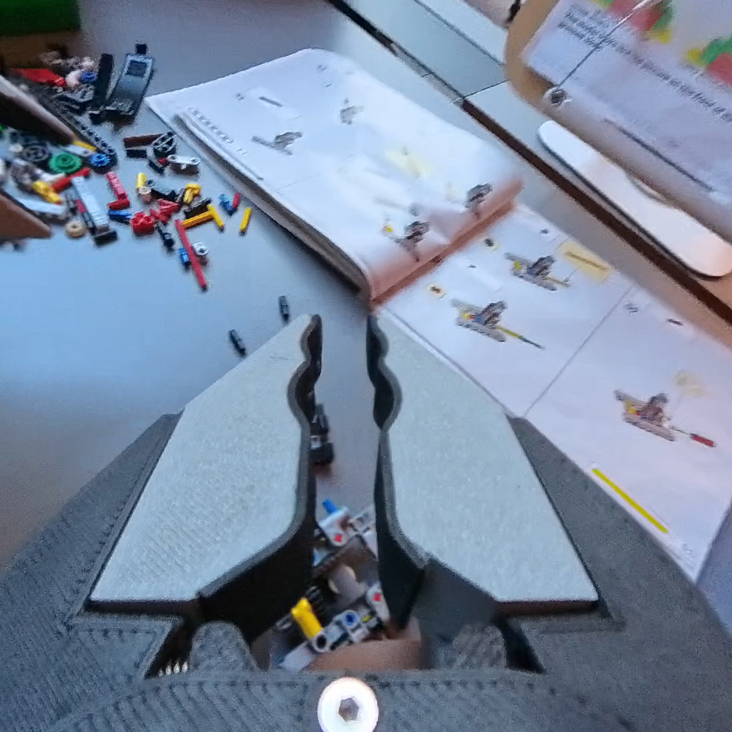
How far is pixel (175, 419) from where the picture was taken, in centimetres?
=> 9.3 cm
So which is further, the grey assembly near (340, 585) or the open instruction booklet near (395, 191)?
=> the open instruction booklet
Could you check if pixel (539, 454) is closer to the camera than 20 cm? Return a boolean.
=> true
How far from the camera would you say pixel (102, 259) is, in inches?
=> 13.0 in
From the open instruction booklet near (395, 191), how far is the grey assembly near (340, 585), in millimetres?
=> 288 mm
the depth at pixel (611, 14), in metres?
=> 0.394 m
